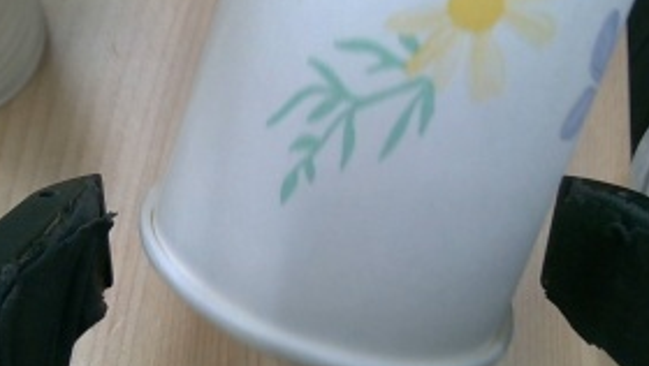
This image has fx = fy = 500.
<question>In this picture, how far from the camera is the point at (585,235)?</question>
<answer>8.9 centimetres</answer>
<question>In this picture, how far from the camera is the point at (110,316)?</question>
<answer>15.7 centimetres</answer>
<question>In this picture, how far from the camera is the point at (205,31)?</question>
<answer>19.1 centimetres</answer>
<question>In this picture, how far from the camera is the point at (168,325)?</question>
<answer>16.1 centimetres</answer>
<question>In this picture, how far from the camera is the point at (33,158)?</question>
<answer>16.5 centimetres</answer>
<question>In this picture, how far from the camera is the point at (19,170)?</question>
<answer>16.3 centimetres</answer>
